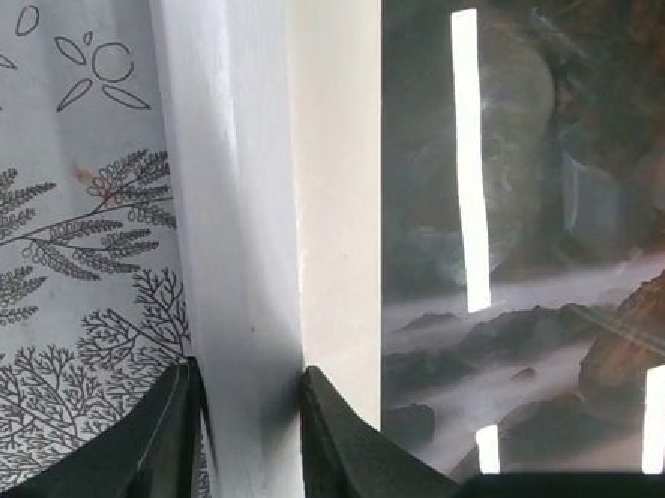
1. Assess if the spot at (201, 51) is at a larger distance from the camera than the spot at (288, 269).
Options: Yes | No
No
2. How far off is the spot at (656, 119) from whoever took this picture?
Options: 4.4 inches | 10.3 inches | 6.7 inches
6.7 inches
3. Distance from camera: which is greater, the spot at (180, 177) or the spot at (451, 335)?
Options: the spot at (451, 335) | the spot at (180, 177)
the spot at (451, 335)
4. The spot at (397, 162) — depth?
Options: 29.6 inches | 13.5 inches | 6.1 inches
6.1 inches
